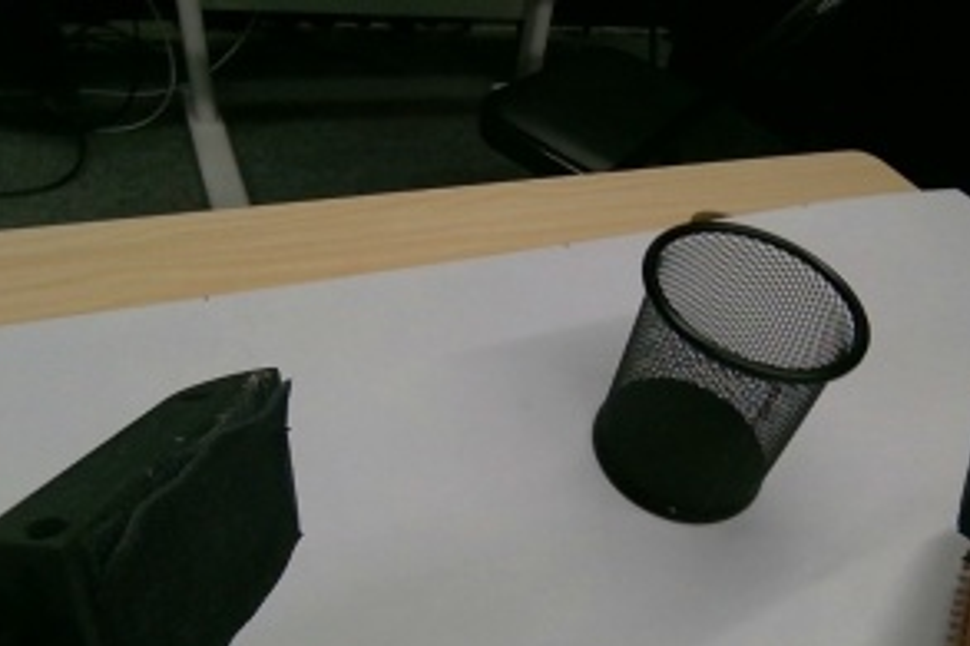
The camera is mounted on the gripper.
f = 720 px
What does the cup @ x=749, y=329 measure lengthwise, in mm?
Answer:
127
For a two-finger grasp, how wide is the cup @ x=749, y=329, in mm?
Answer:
74
